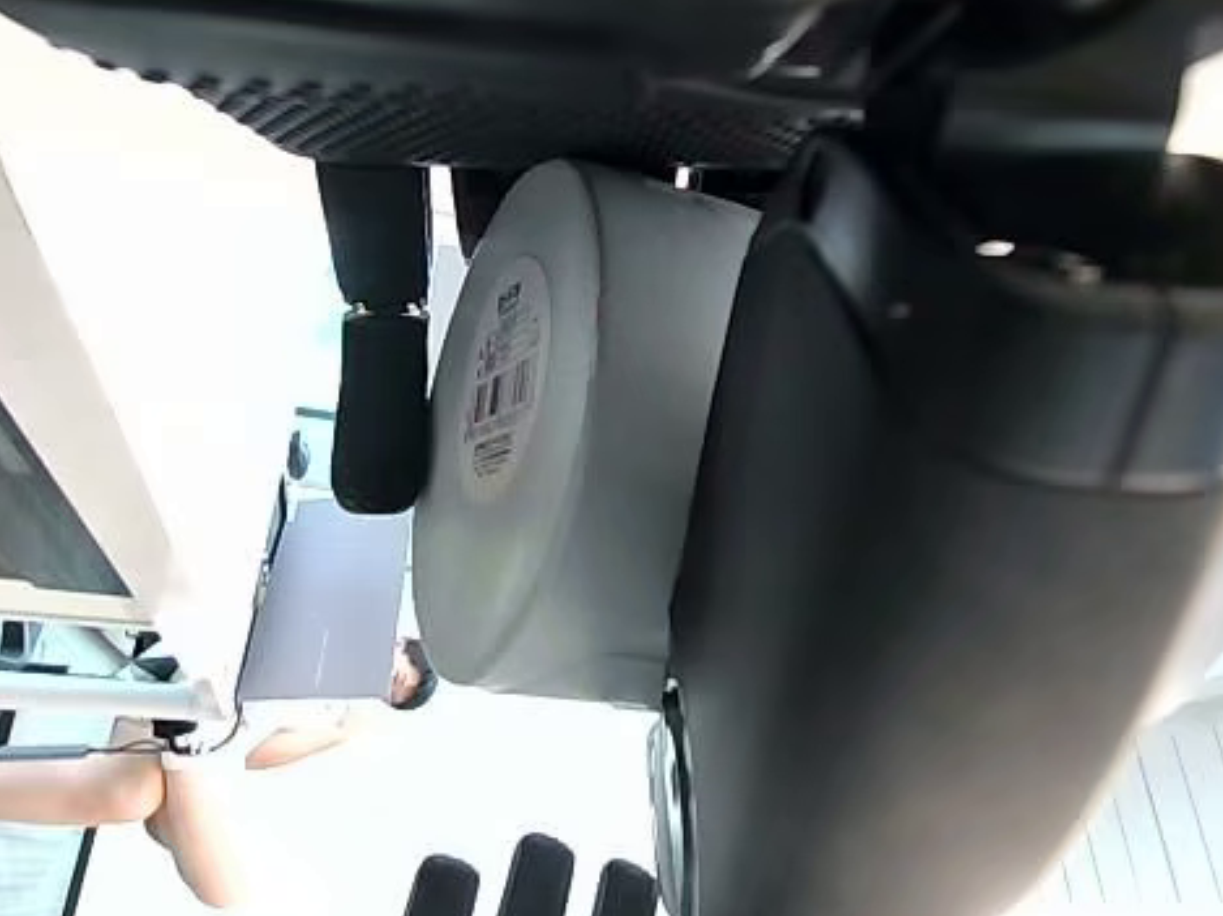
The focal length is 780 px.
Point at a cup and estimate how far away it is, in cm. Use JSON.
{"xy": [564, 442], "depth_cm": 7.7}
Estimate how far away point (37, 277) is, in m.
0.24
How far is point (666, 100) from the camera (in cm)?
6.7
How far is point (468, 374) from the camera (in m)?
0.12
